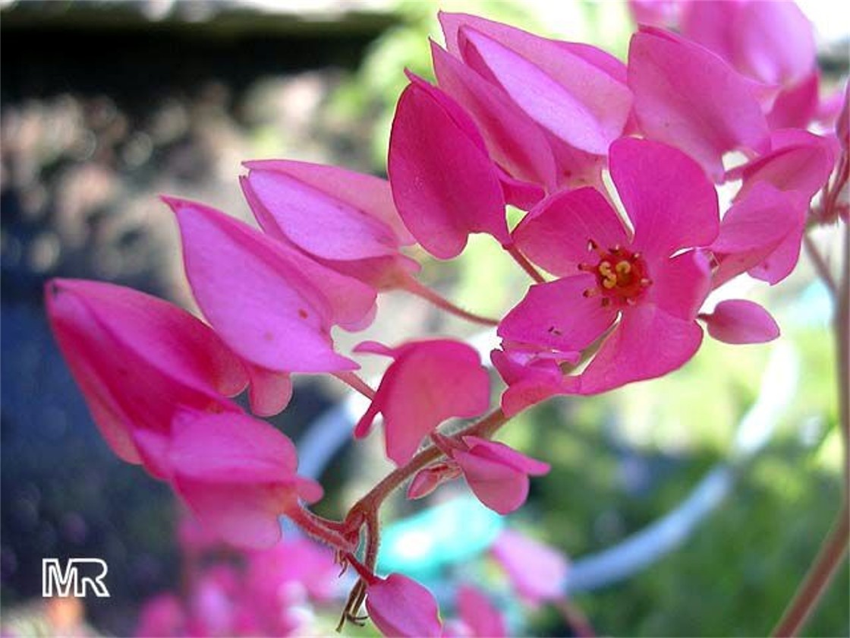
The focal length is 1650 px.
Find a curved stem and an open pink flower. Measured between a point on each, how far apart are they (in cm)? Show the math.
Curved stem: pixel (444, 302), depth ~ 16.7 cm
Open pink flower: pixel (621, 269), depth ~ 15.1 cm
Offset in the image plane ~ 1.6 cm
Depth offset = 16.7 - 15.1 = 1.6 cm
Total distance = sqrt(offset in the image plane**2 + depth offset**2) = sqrt(1.6**2 + 1.6**2) = 2.3 cm
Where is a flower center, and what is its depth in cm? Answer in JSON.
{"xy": [617, 275], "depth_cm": 15.1}
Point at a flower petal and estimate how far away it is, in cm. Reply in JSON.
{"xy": [266, 292], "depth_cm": 14.3}
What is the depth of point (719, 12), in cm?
21.3
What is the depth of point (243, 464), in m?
0.140
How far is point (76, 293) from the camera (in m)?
0.140
